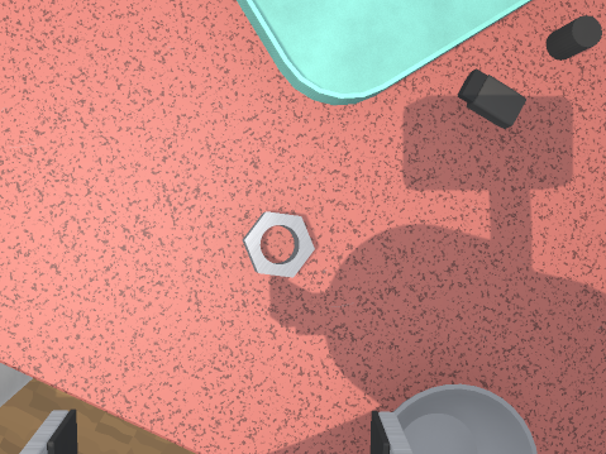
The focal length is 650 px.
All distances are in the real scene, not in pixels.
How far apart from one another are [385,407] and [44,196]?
25.8cm

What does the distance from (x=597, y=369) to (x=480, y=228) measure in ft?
0.420

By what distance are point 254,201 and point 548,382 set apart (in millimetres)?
235

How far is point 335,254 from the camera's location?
0.432 meters

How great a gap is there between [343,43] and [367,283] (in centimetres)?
16.0

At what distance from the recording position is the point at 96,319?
405mm

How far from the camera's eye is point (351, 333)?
1.419 ft

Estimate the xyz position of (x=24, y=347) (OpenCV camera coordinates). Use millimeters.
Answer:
(-172, 74, 398)

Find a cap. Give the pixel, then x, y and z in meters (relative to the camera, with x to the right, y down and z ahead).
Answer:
(573, 38), at (0.175, -0.122, 0.429)

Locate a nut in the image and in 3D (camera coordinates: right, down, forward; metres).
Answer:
[299, 248], at (-0.002, 0.013, 0.407)

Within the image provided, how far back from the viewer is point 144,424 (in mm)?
409

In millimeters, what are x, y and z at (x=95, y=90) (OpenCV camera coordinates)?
(-132, -87, 407)

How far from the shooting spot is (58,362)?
0.401 m

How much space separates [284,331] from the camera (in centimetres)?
42.5

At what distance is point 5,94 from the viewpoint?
1.306 ft

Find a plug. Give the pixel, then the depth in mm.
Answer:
(491, 99), 437 mm

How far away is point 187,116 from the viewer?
1.368 feet

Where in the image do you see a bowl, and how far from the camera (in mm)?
(467, 452), 440 mm
